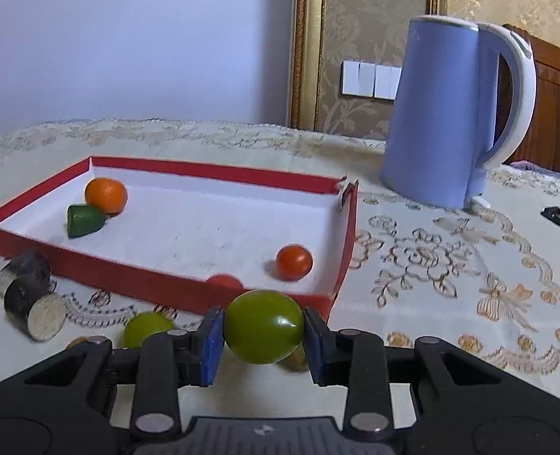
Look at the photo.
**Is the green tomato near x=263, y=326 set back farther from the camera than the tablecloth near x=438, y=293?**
nope

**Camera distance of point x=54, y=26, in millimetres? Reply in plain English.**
Point x=54, y=26 lies at roughly 827mm from the camera.

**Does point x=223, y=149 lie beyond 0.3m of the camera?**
yep

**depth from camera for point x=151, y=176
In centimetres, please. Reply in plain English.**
Measured from the camera, point x=151, y=176 is 39.6cm away.

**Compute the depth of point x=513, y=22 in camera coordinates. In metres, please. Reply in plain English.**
Along the camera's viewing axis, point x=513, y=22 is 0.825m out.

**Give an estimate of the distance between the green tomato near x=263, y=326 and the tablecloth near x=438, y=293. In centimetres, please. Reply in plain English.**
The actual distance between the green tomato near x=263, y=326 and the tablecloth near x=438, y=293 is close to 19.1cm.

